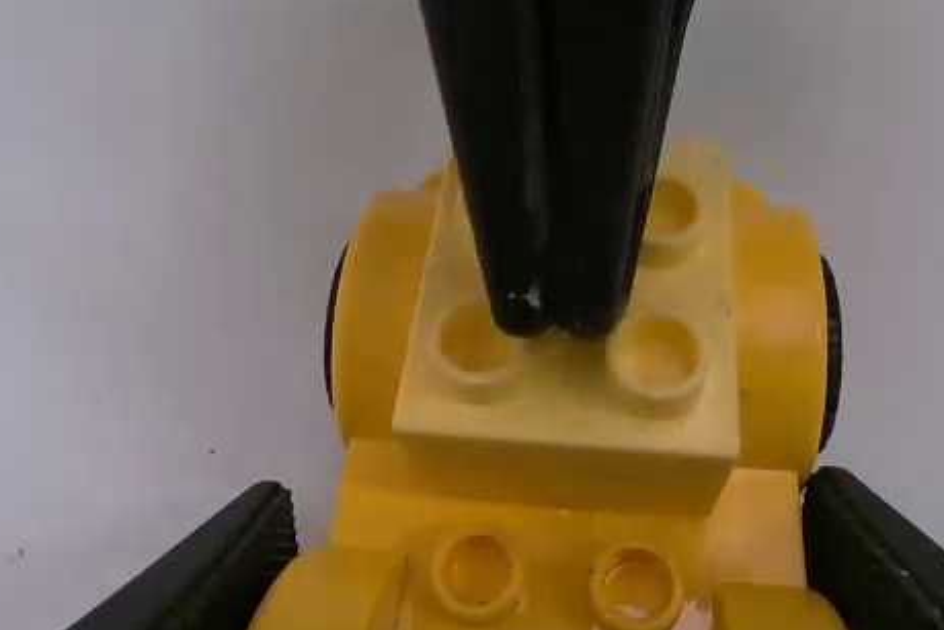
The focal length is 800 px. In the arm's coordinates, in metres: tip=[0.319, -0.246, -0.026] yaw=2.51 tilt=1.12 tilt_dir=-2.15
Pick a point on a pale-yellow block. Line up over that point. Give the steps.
Pale-yellow block: at (565, 427)
Where the gripper would land: (545, 522)
Error right in the image ≈ 0.005 m
Error up in the image ≈ -0.001 m
Image right, in the arm's axes = (cos(yaw), sin(yaw)) = (cos(2.51), sin(2.51)) = (-0.807, 0.590)
Image up, in the arm's axes = (-sin(yaw), cos(yaw)) = (-0.590, -0.807)
Move = error right × image right + error up × image up = 0.005 × (-0.807, 0.590) + (-0.001) × (-0.590, -0.807) = (-0.003, 0.004) m
Goal = tip + move = (0.319, -0.246) + (-0.003, 0.004) = (0.316, -0.242) m
Distance to move = √((-0.003)² + 0.004²) = 0.005 m
Lined up to begin with (within 0.02 m)? 0.005 < 0.02, so yes
